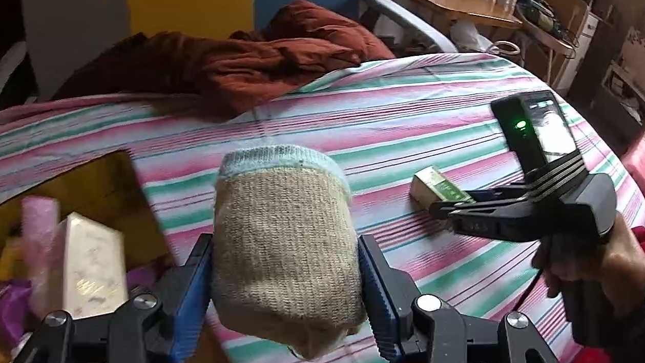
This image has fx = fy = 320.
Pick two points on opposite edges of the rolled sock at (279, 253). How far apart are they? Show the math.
Physical size ≈ 4.8 cm
Edge pixels: (212, 260), (357, 246)
Size in the image = √((357 − 212)² + (260 − 246)²) = 146 px
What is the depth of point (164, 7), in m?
0.80
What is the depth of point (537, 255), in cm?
16.3
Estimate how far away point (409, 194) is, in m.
0.33
